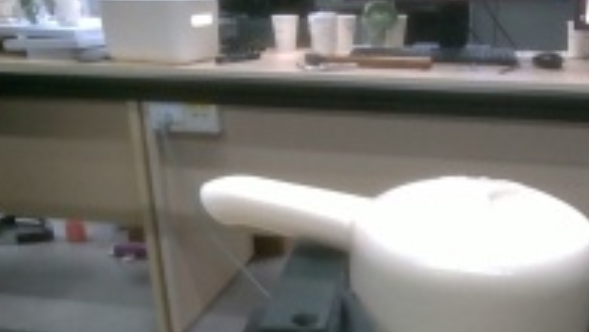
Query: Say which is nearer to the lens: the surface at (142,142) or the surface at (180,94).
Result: The surface at (180,94).
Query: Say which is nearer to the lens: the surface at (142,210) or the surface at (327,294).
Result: The surface at (327,294).
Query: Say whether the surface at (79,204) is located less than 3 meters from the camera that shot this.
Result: Yes.
